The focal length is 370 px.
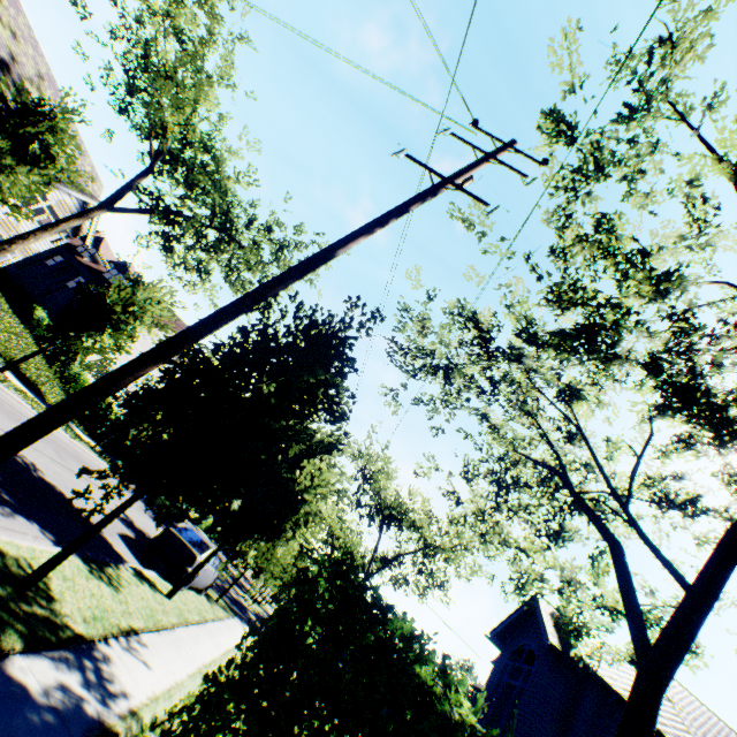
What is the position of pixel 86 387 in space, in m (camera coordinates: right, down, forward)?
(-2.95, 0.20, 3.86)

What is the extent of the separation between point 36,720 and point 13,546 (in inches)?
122

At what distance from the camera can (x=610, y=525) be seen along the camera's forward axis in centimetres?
1030

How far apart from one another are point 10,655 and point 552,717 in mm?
16233

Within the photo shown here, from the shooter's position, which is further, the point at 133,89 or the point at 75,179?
the point at 133,89

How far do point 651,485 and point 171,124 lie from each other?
23570mm

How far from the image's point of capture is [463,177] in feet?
24.9

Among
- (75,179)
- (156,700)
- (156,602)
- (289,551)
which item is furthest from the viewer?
(289,551)

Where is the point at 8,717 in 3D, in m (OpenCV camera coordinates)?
(-3.28, 3.19, 3.36)

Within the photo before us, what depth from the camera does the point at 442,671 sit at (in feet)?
14.7

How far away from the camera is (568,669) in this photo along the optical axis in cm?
1362

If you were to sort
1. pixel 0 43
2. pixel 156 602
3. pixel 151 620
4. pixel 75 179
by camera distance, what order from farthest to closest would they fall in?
pixel 0 43, pixel 75 179, pixel 156 602, pixel 151 620

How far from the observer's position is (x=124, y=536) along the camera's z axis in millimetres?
12578

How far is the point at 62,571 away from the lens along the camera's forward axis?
6.41 meters

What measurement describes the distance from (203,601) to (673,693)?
2066cm

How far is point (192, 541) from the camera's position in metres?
13.4

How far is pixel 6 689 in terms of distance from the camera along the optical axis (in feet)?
11.7

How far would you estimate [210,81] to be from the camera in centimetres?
1848

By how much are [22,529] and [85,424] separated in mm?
22440

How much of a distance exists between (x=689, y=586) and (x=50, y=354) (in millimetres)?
37137

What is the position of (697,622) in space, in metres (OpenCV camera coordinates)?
(5.66, 4.37, 6.35)

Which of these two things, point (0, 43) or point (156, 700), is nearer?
point (156, 700)

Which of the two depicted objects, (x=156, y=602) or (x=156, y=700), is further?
(x=156, y=602)
